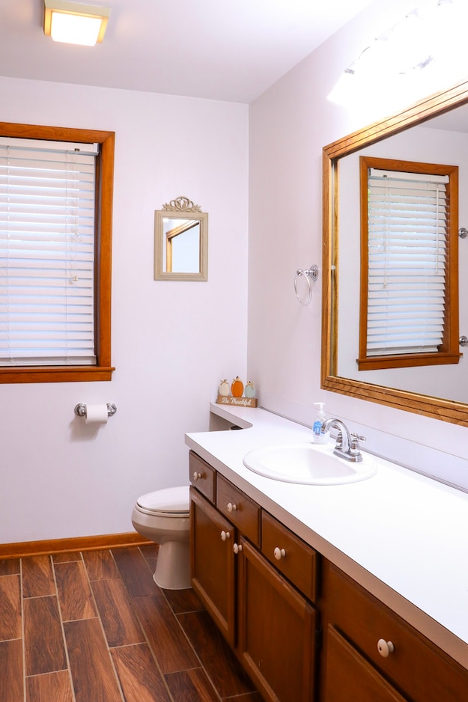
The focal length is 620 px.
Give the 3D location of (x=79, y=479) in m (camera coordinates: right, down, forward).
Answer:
(-0.83, 0.69, 3.34)

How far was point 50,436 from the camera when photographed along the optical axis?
10.8 ft

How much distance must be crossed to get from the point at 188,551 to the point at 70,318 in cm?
136

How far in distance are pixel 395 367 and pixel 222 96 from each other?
78.3 inches

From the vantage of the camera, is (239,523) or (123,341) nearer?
(239,523)

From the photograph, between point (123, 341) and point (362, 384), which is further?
point (123, 341)

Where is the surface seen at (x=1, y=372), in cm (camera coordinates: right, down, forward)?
(-119, 11, 316)

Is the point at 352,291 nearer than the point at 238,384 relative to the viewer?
Yes

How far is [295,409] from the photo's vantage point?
9.66 feet

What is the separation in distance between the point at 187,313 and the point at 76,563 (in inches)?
57.0

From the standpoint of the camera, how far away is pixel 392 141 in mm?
2151

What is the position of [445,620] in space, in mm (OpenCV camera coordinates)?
(379, 482, 1104)

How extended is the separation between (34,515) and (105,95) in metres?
2.25

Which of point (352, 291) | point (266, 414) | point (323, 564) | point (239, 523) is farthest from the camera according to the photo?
point (266, 414)

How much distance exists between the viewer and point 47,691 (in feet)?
6.94

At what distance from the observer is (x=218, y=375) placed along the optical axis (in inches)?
140

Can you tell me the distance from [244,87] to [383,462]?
210cm

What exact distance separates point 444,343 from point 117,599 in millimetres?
1845

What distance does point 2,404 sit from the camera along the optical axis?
10.4ft

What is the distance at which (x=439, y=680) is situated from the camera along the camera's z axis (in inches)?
44.3

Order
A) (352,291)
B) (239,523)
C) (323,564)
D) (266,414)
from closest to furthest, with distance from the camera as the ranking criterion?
1. (323,564)
2. (239,523)
3. (352,291)
4. (266,414)

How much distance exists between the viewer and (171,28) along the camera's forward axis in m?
2.53

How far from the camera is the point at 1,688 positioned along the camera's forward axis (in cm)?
212
